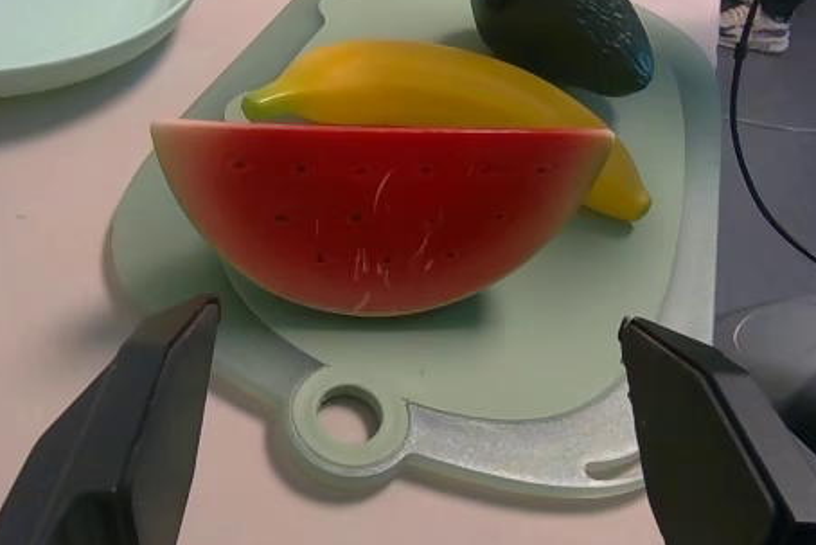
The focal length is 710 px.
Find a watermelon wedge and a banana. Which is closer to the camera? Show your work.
Watermelon wedge: at (389, 213), depth ≈ 20.5 cm
Banana: at (452, 92), depth ≈ 28.8 cm
Depths: 20.5 < 28.8
Answer: watermelon wedge
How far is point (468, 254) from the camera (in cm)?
21.8
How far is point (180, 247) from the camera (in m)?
0.247
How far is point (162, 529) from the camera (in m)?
0.093
